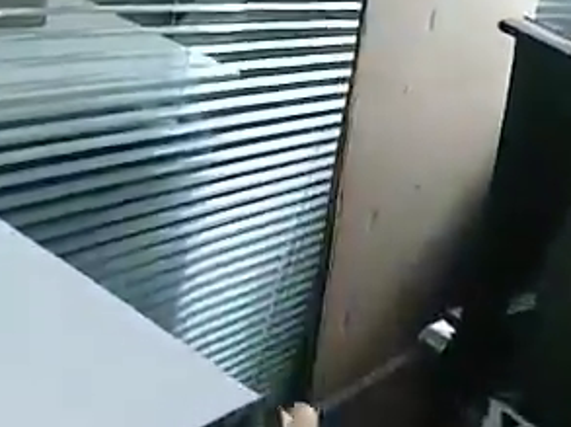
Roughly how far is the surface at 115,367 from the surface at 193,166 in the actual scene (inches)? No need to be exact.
22in.
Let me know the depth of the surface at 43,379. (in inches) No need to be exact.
19in.
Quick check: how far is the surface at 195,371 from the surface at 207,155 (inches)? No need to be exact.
23in.
